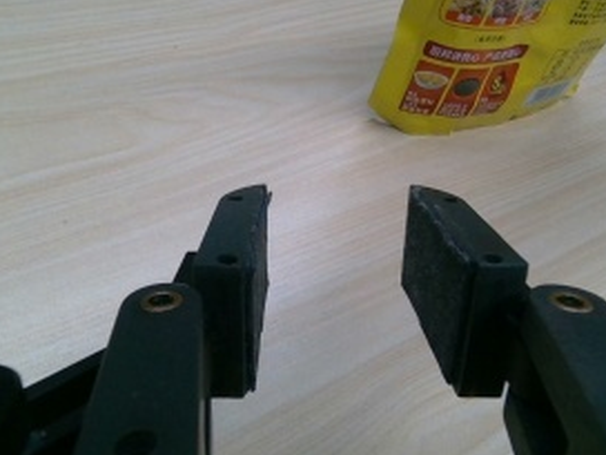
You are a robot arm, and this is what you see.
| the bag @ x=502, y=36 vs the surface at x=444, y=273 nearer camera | surface at x=444, y=273 |
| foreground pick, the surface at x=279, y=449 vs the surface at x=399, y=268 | surface at x=279, y=449 |
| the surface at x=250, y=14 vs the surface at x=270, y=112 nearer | surface at x=270, y=112 |
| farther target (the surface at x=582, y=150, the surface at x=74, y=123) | surface at x=582, y=150 |
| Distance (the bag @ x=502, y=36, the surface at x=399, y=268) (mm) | 106 |
